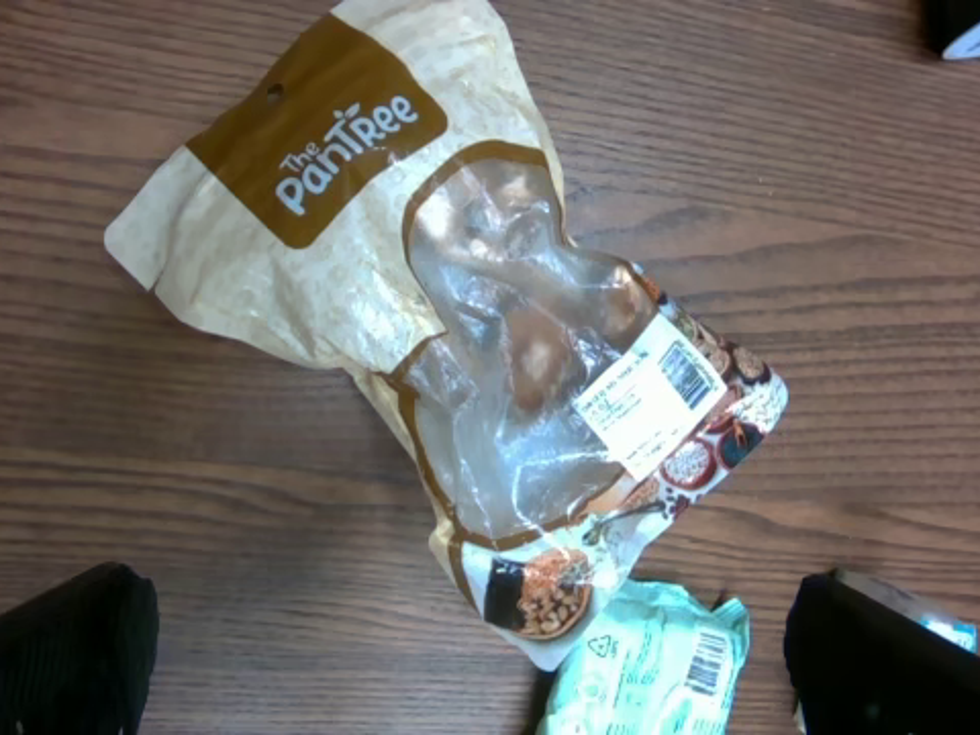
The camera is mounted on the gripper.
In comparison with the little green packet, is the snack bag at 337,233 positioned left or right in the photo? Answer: left
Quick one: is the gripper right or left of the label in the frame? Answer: left
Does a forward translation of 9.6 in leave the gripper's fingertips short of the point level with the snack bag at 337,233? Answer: No
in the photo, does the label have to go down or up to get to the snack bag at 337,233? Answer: up
